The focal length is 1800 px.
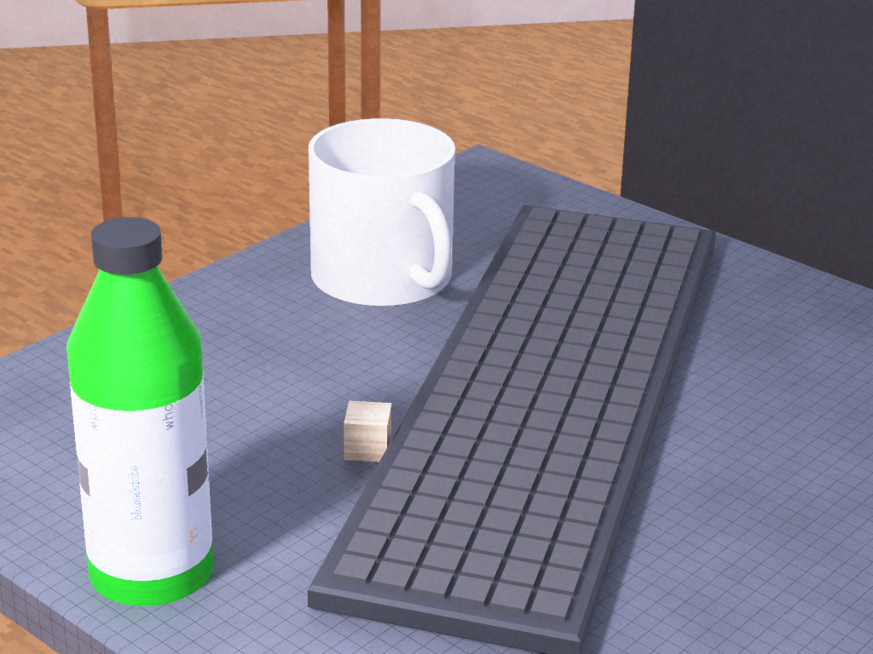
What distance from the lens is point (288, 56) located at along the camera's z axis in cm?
349.7

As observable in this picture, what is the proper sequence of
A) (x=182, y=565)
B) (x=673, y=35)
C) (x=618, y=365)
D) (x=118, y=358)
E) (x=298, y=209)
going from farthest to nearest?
(x=298, y=209) → (x=673, y=35) → (x=618, y=365) → (x=182, y=565) → (x=118, y=358)

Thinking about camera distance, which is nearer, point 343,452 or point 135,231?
point 135,231

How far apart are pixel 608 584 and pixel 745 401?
193mm

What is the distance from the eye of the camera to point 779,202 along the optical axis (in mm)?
1411

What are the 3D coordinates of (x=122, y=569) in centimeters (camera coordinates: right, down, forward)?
(-14.6, 11.3, 83.8)

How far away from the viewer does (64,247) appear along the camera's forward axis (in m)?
2.776

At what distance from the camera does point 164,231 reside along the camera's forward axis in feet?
9.286

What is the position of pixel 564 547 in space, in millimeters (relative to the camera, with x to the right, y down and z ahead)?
(62, 106, 865)

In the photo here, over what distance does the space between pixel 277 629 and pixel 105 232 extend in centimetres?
20.1

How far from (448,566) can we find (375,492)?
74 millimetres

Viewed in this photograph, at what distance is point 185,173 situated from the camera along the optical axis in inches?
118.91

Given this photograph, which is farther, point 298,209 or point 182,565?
point 298,209

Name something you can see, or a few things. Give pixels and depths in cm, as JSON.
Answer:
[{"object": "mug", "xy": [381, 215], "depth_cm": 107.7}, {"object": "bottle", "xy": [140, 425], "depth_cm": 79.8}]

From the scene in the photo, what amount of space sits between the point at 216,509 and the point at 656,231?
388 millimetres

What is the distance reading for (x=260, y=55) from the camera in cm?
349.9

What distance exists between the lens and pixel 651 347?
103.4 centimetres

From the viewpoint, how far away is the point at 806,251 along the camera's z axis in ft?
4.631
